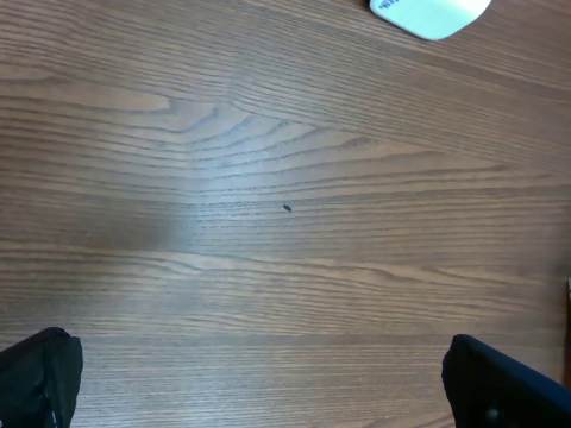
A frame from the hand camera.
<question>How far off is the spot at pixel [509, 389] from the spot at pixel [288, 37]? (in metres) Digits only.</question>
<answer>0.319</answer>
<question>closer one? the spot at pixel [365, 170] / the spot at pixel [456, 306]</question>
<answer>spot at pixel [365, 170]</answer>
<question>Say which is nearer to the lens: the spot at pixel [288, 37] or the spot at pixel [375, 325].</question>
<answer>spot at pixel [288, 37]</answer>
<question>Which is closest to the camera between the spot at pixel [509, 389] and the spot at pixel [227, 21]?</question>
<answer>spot at pixel [509, 389]</answer>
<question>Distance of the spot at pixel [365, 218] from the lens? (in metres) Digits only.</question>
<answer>0.379</answer>
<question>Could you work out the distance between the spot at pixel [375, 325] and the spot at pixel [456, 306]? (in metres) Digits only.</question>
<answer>0.105</answer>
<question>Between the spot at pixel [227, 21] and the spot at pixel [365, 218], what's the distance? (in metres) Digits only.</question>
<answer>0.214</answer>
